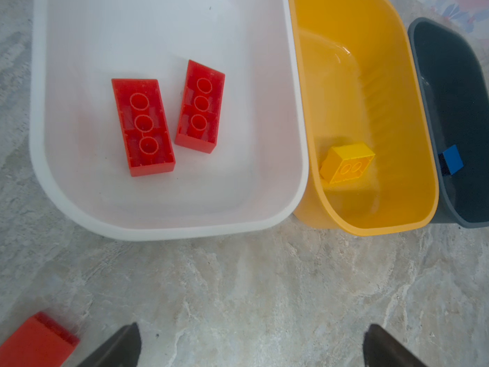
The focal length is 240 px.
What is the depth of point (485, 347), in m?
0.34
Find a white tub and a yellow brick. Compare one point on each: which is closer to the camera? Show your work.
White tub: at (106, 33), depth ≈ 19.3 cm
Yellow brick: at (348, 160), depth ≈ 24.1 cm
Comparison: 19.3 < 24.1
Closer: white tub
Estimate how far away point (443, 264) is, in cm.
33.6
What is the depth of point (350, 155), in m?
0.24
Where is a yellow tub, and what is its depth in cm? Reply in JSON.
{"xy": [360, 87], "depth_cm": 31.0}
